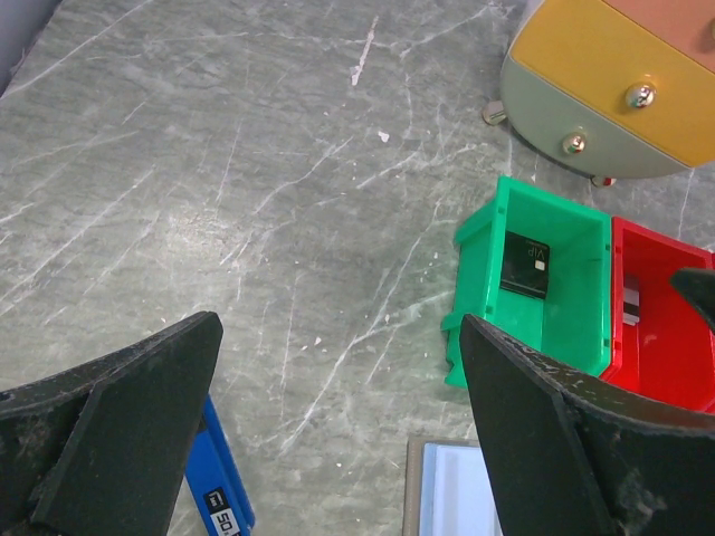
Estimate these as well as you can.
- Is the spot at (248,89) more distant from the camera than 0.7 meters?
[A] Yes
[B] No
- [B]
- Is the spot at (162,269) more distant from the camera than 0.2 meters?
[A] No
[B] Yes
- [B]
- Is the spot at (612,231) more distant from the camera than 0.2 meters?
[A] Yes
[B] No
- [A]
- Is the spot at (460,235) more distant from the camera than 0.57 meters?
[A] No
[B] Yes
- [A]
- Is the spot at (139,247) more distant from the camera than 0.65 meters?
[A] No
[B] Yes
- [A]
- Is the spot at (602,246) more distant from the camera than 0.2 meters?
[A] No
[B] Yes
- [B]
